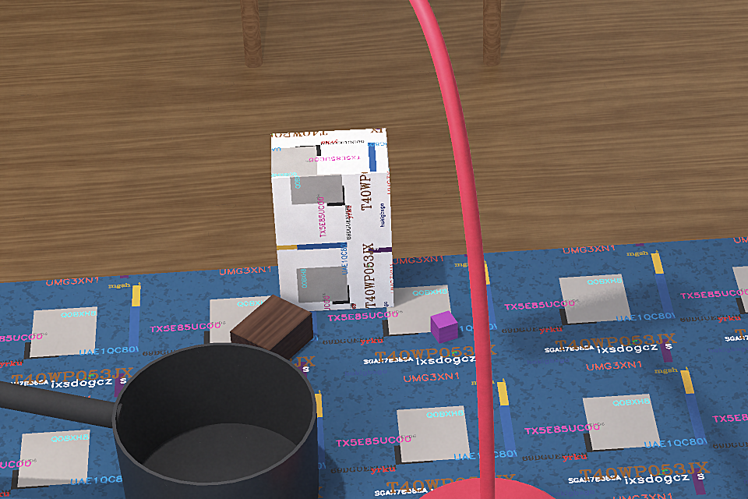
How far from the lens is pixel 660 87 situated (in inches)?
131.43

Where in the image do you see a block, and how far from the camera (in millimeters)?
[276, 327], 1946 millimeters

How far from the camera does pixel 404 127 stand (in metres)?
3.278

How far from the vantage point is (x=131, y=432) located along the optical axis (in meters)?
1.825

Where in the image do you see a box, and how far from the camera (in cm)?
(333,218), 194.1 cm

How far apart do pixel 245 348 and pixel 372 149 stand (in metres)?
0.230

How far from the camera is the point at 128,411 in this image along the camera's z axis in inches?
71.30

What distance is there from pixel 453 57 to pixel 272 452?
164.4cm

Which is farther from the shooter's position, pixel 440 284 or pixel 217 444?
pixel 440 284

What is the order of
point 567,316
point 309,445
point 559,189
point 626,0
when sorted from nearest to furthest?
point 309,445
point 567,316
point 559,189
point 626,0

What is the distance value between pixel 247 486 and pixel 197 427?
0.183 m

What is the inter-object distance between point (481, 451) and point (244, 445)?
0.888 feet

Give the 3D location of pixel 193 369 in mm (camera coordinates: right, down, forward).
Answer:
(-156, 103, 1849)

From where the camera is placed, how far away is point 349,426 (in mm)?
1891

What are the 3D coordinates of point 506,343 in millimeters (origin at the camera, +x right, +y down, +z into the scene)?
(122, 86, 1969)

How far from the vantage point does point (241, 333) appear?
194.2cm

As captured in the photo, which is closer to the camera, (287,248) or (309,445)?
(309,445)

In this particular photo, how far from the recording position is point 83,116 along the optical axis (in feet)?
10.910

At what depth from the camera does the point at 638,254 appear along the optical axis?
6.762 ft
